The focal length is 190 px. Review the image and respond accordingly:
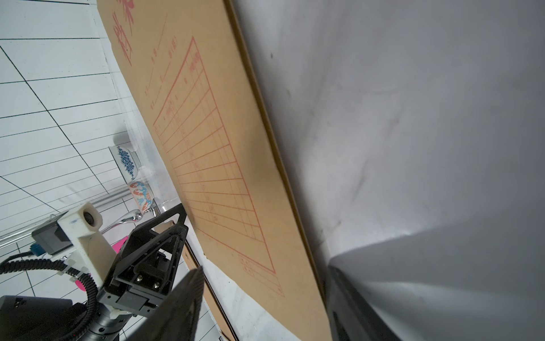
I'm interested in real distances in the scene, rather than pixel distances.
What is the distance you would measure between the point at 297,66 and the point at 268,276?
13.9 centimetres

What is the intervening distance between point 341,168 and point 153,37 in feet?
0.512

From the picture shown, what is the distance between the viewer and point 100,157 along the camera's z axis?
62.4cm

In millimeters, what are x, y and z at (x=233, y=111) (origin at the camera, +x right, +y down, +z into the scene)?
(-16, -28, 97)

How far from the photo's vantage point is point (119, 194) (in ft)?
2.815

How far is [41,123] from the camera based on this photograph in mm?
423

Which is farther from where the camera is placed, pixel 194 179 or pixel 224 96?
pixel 194 179

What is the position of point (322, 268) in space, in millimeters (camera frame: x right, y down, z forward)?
(30, 49, 101)

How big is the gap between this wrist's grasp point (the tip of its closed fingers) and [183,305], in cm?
3.9

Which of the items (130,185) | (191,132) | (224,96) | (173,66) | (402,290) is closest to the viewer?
(402,290)

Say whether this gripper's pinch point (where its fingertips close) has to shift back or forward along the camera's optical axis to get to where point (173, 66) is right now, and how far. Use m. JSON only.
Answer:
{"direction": "forward", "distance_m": 0.032}

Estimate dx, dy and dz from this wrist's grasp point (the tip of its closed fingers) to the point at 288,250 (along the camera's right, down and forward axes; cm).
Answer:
(1.3, -0.7, 1.5)

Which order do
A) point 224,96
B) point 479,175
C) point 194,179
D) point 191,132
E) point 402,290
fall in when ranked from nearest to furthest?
point 479,175 → point 402,290 → point 224,96 → point 191,132 → point 194,179

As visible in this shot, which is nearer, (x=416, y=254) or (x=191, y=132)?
(x=416, y=254)

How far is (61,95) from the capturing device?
15.76 inches

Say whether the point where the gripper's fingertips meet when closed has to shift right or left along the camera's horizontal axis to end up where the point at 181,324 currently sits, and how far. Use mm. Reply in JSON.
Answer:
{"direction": "left", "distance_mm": 33}

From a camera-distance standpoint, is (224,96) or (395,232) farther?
(224,96)

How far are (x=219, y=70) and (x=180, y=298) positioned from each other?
0.092 metres

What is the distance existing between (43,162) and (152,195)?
27.9 cm

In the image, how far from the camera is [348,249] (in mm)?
82

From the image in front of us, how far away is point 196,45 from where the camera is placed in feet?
0.318

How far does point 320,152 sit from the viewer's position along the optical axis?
7.4 cm

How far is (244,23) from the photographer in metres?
0.076

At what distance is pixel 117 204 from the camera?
0.863 meters

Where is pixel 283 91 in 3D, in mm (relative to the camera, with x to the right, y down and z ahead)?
(7, -29, 75)

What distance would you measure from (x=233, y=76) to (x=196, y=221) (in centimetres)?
24.0

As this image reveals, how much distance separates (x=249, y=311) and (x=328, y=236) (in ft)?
0.756
